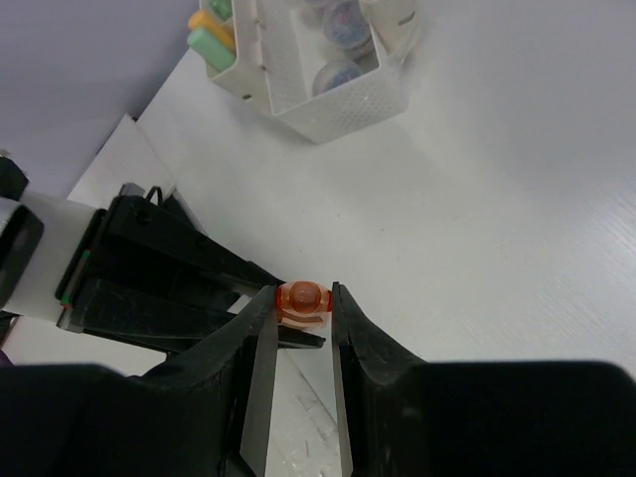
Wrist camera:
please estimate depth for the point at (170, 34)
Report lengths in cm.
60.7 cm.
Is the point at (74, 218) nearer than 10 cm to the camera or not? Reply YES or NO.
NO.
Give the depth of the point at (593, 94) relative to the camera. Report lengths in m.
0.363 m.
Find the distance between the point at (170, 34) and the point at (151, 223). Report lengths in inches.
21.2 in.
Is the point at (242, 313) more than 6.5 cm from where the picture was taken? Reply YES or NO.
YES.
